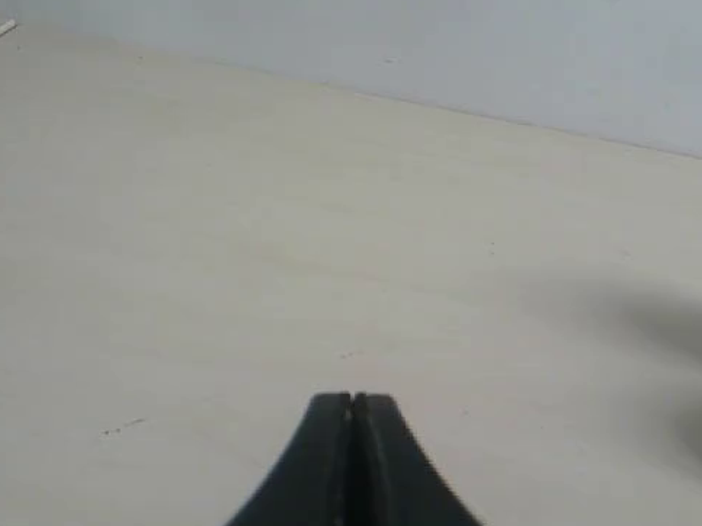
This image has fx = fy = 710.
Question: Tell me the distance from the viewpoint to the surface at column 330, row 436. Reply in plain English.
Answer: Approximately 0.099 m.

Question: How far would I have to move to get from the surface at column 608, row 249 to the surface at column 496, row 363 in a straight line? Reply in plain English.
Answer: Close to 0.160 m.

Question: What's the camera's distance to the surface at column 496, row 363? Reply in plain English.
Answer: Its depth is about 0.389 m.

Question: Measure how much further back the surface at column 635, row 25 is relative to the surface at column 413, row 393. Reply in plain English.
Answer: Something like 0.227 m.

Question: Which object lies further away from the lens, the surface at column 167, row 379 or the surface at column 307, row 211? Reply in plain English.
Answer: I'd go with the surface at column 307, row 211.

Question: depth of the surface at column 608, row 249
Reply in plain English.
Answer: I'd estimate 0.498 m.

